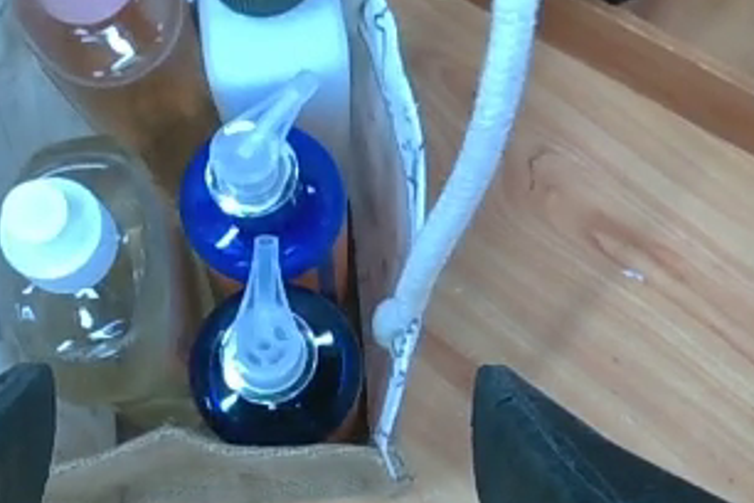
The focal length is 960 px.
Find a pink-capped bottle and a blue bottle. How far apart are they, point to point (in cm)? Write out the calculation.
Pink-capped bottle: pixel (102, 11), depth ≈ 28.6 cm
Blue bottle: pixel (277, 356), depth ≈ 26.1 cm
Offset across the image ≈ 11.4 cm
Depth offset = 28.6 − 26.1 = 2.5 cm
Straight-line distance = √(offset across the image² + depth offset²) = √(11.4² + 2.5²) = 11.7 cm
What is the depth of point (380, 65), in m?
0.318
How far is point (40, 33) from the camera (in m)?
0.300
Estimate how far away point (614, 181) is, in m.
0.453
